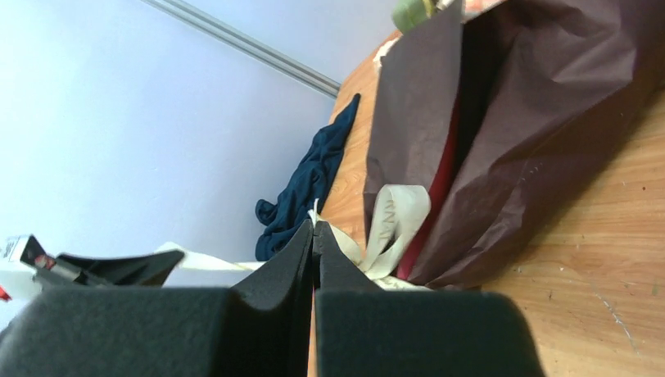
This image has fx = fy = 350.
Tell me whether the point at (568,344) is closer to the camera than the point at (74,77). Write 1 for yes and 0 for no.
1
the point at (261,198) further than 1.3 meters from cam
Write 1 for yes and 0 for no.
0
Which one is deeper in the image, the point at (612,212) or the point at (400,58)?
The point at (400,58) is further.
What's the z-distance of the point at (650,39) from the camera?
About 0.174 meters.
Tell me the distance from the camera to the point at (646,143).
Looks like 0.194 meters.
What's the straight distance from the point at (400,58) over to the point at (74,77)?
Estimated: 0.705 meters.
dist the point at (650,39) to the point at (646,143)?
Around 0.056 meters.
